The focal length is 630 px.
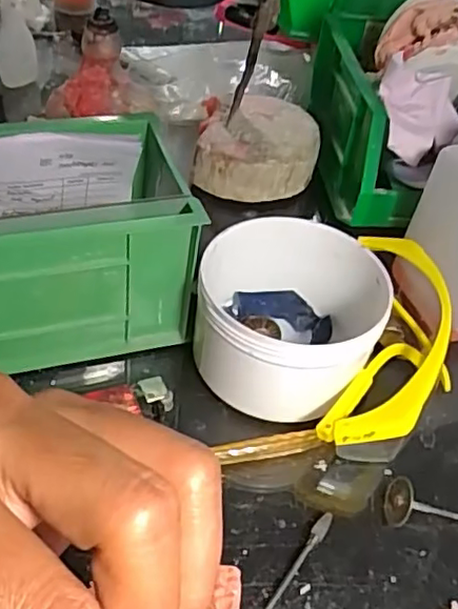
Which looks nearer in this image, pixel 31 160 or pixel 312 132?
pixel 31 160

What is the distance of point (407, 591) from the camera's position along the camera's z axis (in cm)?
27.0

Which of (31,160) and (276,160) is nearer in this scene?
(31,160)

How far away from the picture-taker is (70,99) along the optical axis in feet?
1.313

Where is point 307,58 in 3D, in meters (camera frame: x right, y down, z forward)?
(0.062, -0.197, 0.511)

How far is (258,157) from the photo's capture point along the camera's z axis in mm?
419

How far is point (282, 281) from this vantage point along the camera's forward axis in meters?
0.367

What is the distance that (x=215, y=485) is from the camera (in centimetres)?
14.8

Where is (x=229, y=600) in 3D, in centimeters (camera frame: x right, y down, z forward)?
(0.0, 11.4, 24.5)

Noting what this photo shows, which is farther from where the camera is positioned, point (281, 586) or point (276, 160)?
point (276, 160)

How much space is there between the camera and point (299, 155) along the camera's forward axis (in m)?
0.428

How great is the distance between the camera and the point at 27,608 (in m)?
0.115

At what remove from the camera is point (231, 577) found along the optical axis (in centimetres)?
25.2

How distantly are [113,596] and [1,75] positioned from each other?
1.639 ft

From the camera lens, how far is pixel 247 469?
300 millimetres

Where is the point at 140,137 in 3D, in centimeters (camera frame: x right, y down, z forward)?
(-4.7, -8.8, 33.0)

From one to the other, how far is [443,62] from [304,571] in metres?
0.297

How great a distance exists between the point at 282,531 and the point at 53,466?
176 mm

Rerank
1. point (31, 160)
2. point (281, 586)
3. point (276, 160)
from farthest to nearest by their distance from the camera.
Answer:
point (276, 160) > point (31, 160) > point (281, 586)

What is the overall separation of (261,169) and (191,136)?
0.408 ft

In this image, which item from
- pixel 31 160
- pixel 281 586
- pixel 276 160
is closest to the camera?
pixel 281 586

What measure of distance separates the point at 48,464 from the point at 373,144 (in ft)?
1.018

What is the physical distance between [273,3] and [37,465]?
36.3 cm
